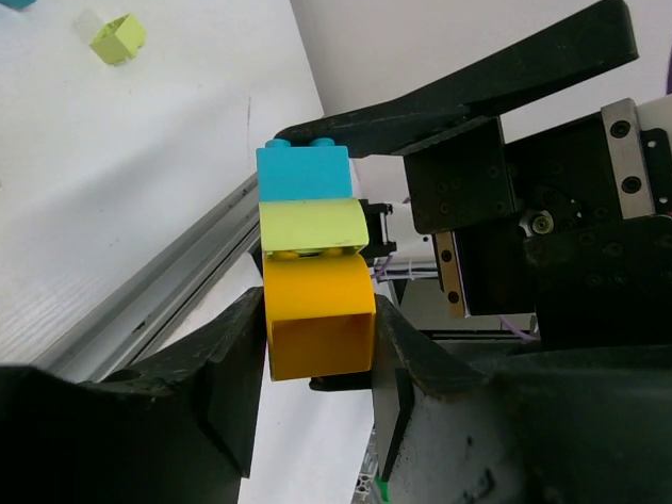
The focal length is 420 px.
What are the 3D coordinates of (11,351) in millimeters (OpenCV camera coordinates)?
(-215, 66, 273)

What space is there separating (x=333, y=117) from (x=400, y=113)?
2.4 cm

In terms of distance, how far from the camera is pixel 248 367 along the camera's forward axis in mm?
112

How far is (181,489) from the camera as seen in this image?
71mm

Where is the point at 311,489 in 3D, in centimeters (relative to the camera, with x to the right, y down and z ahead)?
(-3.6, 35.3, 61.5)

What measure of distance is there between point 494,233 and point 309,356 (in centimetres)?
10.8

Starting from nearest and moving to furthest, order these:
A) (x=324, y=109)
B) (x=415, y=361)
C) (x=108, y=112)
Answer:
(x=415, y=361) → (x=108, y=112) → (x=324, y=109)

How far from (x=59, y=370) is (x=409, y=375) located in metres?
0.332

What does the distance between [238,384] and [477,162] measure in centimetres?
13.2

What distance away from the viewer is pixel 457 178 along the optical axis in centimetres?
18.3

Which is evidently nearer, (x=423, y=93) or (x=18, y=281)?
(x=423, y=93)

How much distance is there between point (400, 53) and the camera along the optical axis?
2.288ft

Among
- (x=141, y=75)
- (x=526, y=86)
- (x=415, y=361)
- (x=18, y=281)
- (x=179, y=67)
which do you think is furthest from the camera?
(x=179, y=67)

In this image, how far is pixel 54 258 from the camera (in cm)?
30.4

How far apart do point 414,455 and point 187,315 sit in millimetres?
385

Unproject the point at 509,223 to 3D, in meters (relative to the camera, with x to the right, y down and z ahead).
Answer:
(0.075, -0.012, 0.181)

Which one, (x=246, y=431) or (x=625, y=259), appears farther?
(x=625, y=259)

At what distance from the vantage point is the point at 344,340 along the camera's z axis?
0.414 ft

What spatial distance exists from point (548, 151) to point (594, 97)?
59.6 cm

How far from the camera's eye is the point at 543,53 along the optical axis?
14.0 cm

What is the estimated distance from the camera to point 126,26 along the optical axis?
0.339 meters

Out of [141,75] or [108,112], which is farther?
[141,75]

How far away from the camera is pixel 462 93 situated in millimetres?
146
